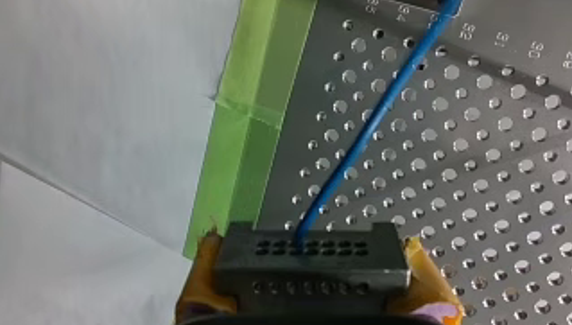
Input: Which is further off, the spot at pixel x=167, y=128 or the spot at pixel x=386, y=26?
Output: The spot at pixel x=167, y=128
